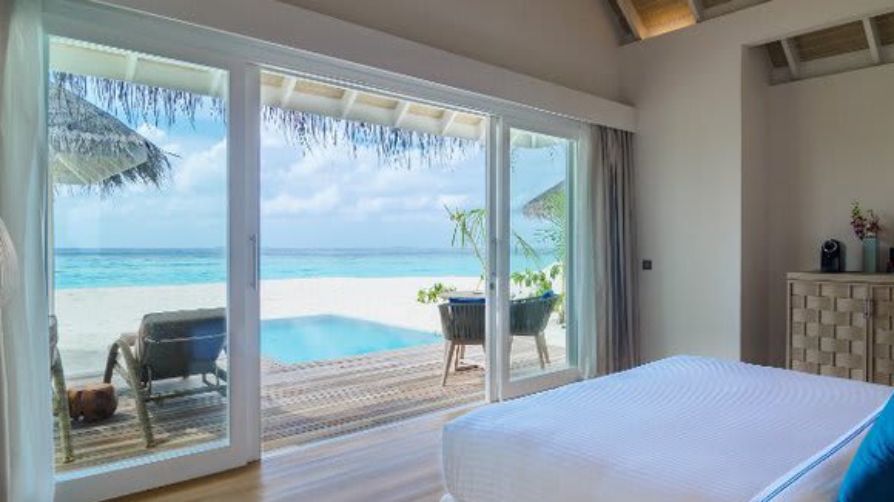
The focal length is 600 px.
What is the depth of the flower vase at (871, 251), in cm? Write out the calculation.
Edge pixels: (870, 234), (870, 273)
True size ≈ 27.5 cm
Size in the image = 273 − 234 = 39 px
Distance = focal length × true size ÷ size in the image = 600 × 27.5 ÷ 39 = 423.1 cm
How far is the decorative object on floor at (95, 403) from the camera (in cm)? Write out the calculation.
Edge pixels: (67, 402), (118, 402)
True size ≈ 23.5 cm
Size in the image = 118 − 67 = 51 px
Distance = focal length × true size ÷ size in the image = 600 × 23.5 ÷ 51 = 276.5 cm
